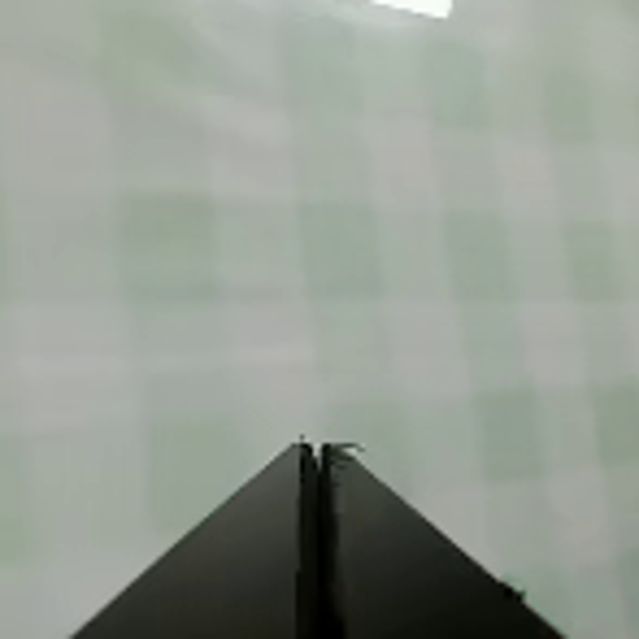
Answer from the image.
Q1. In this image, which is closer: the spot at pixel x=193, y=402 or the spot at pixel x=367, y=184?
A1. It's the spot at pixel x=193, y=402.

Q2. How much is the distance from the spot at pixel x=297, y=19 to the spot at pixel x=367, y=184? Use m. No need to be exact.
A2. Around 0.07 m, point to point.

Q3. So how far is the spot at pixel x=449, y=423 from the spot at pixel x=193, y=402? Use m. No need to be exact.
A3. Straight line: 0.12 m.

Q4. How far away from the viewer does the spot at pixel x=449, y=423 sit? Use m. No need to be exact.
A4. Approximately 0.43 m.

Q5. Where along the depth axis is the spot at pixel x=362, y=171, counting from the camera? Use m. No need to be exact.
A5. Roughly 0.43 m from the viewpoint.

